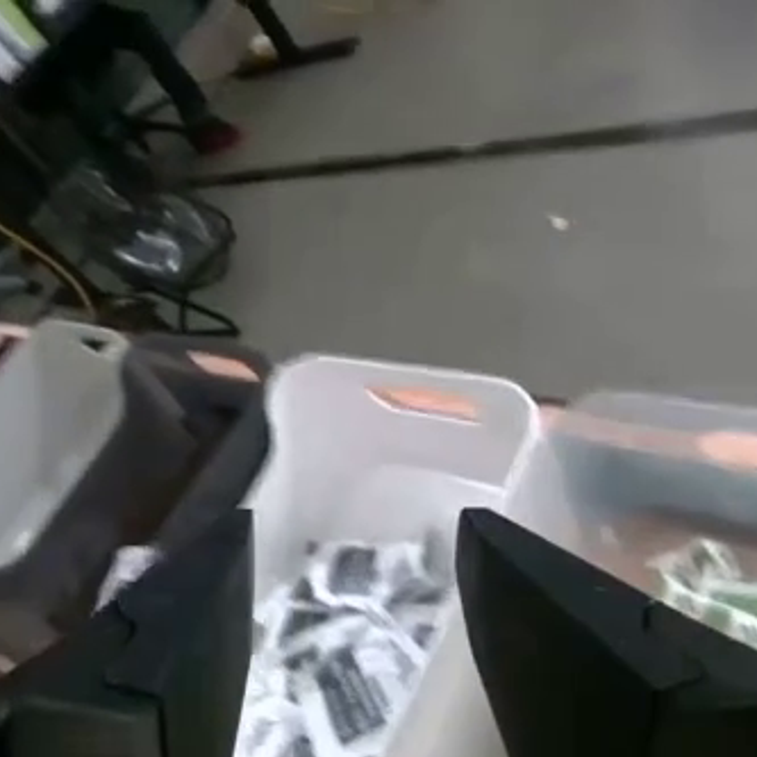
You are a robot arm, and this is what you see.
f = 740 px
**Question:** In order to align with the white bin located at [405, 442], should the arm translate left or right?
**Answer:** right

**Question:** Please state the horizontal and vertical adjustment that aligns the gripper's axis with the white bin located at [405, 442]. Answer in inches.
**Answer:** Shift 1.6 in right and 3.3 in down.

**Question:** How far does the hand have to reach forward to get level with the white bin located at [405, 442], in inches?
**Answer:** The white bin located at [405, 442]: 9.0 in.

